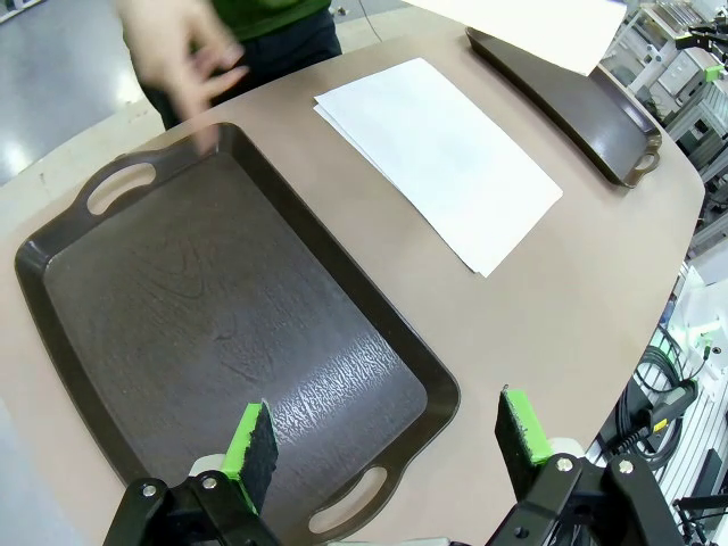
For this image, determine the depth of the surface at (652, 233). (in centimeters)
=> I'd estimate 56.3cm.
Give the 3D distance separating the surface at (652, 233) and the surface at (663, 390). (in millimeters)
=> Somewhere around 320mm.
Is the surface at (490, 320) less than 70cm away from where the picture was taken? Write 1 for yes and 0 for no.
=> 1
